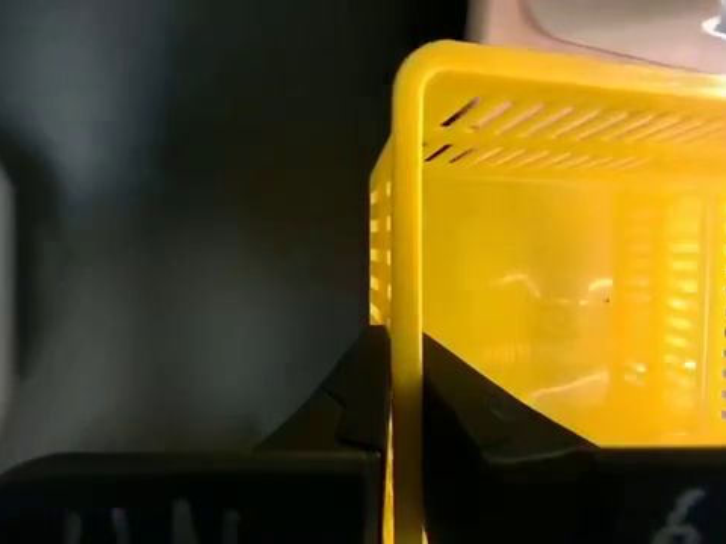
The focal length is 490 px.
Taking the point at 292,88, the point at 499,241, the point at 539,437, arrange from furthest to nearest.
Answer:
1. the point at 292,88
2. the point at 499,241
3. the point at 539,437

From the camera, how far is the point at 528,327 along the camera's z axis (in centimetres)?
19.4

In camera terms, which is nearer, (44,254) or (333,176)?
(44,254)

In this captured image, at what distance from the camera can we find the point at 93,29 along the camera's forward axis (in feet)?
0.62

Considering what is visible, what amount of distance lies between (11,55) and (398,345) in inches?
7.58

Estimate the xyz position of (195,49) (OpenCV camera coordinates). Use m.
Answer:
(-0.070, -0.093, 0.204)

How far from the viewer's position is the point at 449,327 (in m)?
0.19

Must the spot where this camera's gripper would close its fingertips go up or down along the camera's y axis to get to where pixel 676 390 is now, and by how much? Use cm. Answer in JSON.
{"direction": "down", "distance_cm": 3.0}

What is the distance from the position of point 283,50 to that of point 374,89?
0.05 m

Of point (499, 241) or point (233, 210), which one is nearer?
point (499, 241)

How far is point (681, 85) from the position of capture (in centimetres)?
10.3

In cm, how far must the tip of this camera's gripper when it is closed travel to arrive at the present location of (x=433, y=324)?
7.6

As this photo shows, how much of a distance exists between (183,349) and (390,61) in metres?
0.17

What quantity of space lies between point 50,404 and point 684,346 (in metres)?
0.27

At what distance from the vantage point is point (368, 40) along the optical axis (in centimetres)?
23.0

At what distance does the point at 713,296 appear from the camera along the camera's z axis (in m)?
0.20

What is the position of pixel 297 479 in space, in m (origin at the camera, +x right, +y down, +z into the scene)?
(-0.005, 0.015, 0.035)

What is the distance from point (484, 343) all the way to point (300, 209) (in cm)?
10.6

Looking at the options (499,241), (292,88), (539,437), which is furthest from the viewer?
(292,88)

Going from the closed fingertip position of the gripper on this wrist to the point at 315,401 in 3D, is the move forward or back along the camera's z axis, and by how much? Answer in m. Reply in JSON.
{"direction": "back", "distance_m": 0.038}

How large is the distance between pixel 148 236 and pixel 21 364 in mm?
75

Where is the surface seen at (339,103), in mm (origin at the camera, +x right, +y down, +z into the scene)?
(-11, -79, 231)

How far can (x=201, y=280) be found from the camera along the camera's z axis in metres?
0.23

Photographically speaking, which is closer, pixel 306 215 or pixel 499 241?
pixel 499 241

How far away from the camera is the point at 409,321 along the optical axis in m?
0.09

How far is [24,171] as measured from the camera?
19.1 centimetres

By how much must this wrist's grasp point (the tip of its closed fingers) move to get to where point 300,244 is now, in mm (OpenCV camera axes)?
(-39, -32, 130)
